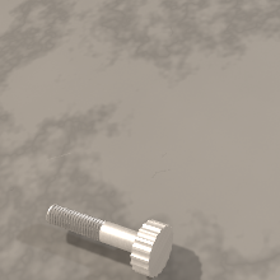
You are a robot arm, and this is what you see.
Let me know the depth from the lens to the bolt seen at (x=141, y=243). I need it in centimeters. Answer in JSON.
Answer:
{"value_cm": 22.2}
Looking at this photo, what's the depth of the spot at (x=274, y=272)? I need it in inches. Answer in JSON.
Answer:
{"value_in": 8.8}
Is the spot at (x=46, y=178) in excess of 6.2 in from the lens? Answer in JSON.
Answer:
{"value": true}
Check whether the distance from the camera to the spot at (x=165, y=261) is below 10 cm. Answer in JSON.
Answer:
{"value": false}
